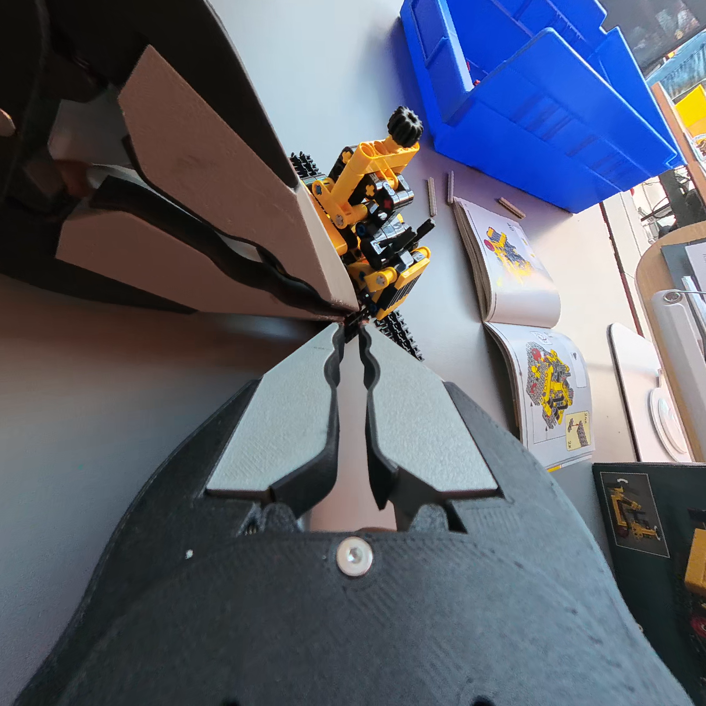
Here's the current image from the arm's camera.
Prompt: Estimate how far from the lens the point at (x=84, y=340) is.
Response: 4.5 inches

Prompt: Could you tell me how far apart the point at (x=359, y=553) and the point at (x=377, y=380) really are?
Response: 2.0 inches

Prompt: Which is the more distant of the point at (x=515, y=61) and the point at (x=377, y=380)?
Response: The point at (x=515, y=61)

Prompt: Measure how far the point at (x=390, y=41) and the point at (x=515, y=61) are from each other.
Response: 6.5 inches

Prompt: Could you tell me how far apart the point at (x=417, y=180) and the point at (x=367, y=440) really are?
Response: 9.6 inches

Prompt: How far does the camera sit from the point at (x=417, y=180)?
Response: 9.9 inches

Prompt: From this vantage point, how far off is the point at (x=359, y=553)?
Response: 2.0 inches

